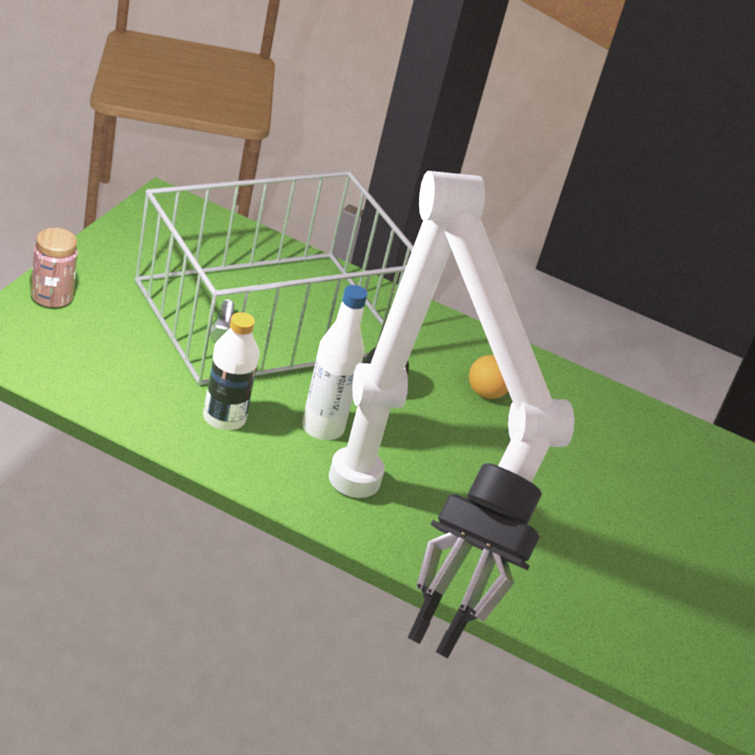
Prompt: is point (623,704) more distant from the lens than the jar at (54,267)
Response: No.

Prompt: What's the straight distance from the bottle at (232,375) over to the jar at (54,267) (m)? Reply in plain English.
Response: 0.33 metres or so.

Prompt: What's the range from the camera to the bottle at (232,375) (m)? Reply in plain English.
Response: The depth is 1.89 metres.

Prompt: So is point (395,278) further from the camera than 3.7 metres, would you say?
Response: No.

